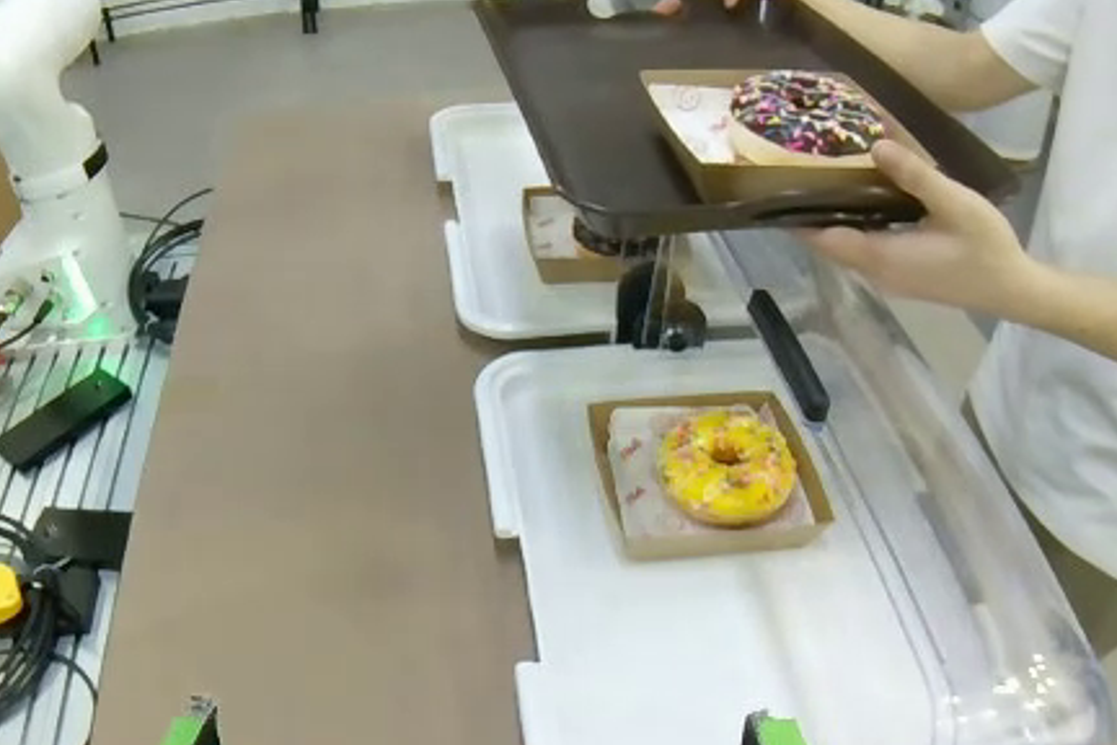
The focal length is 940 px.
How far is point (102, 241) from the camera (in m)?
1.037
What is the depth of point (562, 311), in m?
0.774
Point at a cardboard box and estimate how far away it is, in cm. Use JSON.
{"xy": [766, 536], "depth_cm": 57.9}
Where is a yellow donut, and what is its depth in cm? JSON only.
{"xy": [725, 461], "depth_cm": 61.5}
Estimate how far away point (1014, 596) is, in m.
0.348
